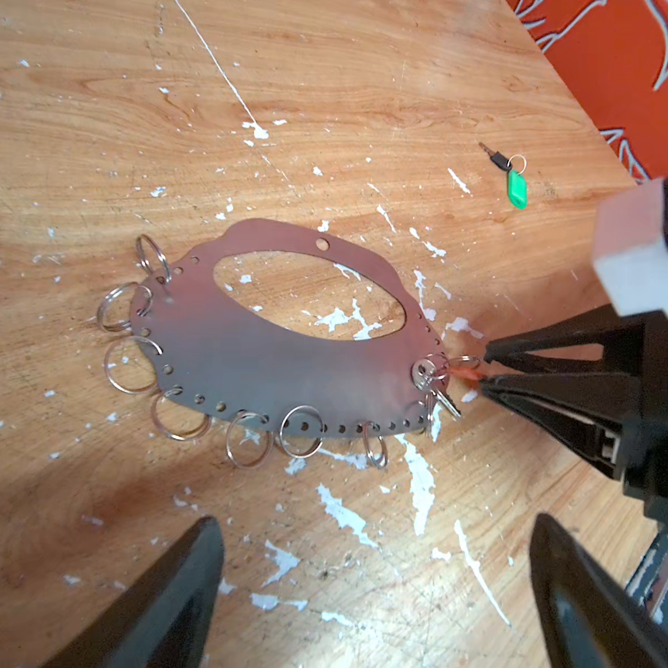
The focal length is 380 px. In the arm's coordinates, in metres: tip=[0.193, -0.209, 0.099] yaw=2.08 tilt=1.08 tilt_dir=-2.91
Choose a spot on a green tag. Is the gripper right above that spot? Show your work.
Green tag: at (515, 182)
Going straight down, the gripper lands at: (283, 546)
Gap right in the image ≈ 0.195 m
Gap up in the image ≈ 0.301 m
Image right, in the arm's axes = (cos(yaw), sin(yaw)) = (cos(2.08), sin(2.08)) = (-0.487, 0.873)
Image up, in the arm's axes = (-sin(yaw), cos(yaw)) = (-0.873, -0.487)
Move = gap right · image right + gap up · image up = 0.195 · (-0.487, 0.873) + 0.301 · (-0.873, -0.487) = (-0.358, 0.024) m
New position = tip + move = (0.193, -0.209) + (-0.358, 0.024) = (-0.165, -0.185) m
Distance to move = √((-0.358)² + 0.024²) = 0.359 m
Lined up (within 0.02 m)? 0.359 ≥ 0.02, so no
